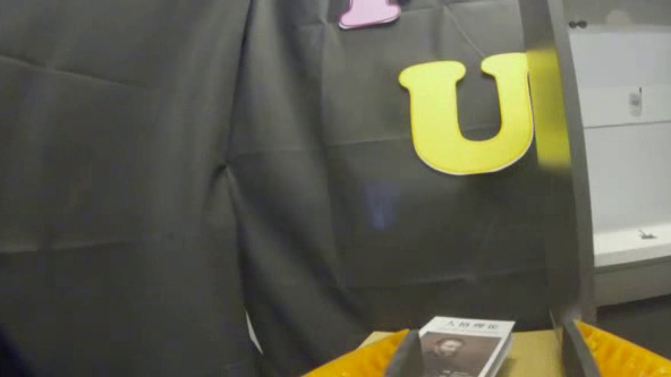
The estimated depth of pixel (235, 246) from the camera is 99.8 cm.
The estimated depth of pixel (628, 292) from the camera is 44.8 cm.
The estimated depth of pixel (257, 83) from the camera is 104.0 cm.
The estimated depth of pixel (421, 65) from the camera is 87.1 cm.
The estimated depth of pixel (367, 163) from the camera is 92.4 cm.
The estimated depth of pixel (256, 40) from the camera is 105.8 cm.
